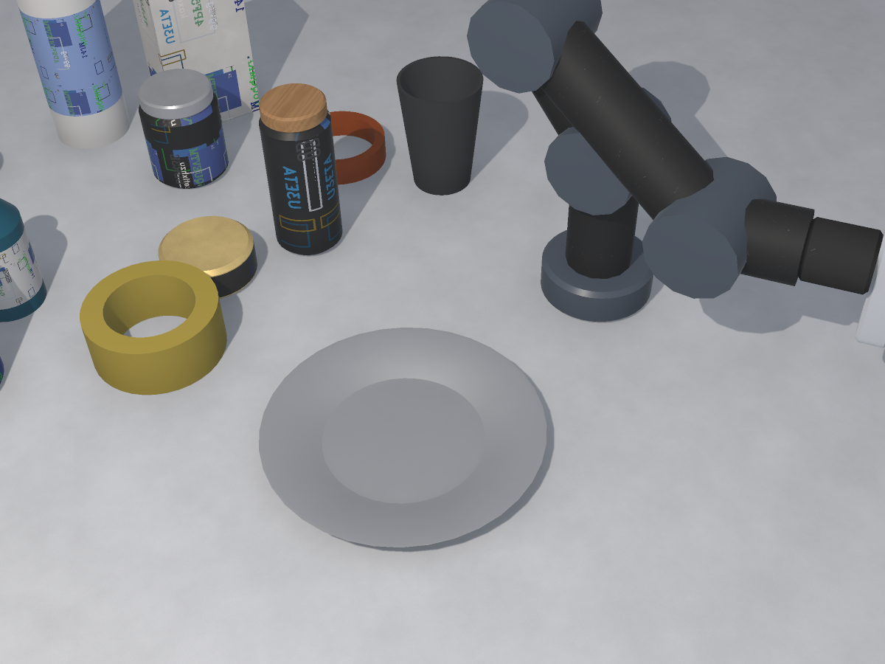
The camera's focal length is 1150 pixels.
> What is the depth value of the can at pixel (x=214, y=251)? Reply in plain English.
It's roughly 101.8 cm from the lens.
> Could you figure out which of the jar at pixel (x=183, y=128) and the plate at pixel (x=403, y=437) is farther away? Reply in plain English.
The jar, by depth.
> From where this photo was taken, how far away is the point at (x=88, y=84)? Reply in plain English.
The point at (x=88, y=84) sits about 114.6 cm away.
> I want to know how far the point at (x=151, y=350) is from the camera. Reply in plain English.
I'd estimate 91.2 cm.
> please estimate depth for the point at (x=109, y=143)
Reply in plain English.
About 119.9 cm from the camera.
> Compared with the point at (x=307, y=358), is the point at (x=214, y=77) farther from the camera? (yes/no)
Yes
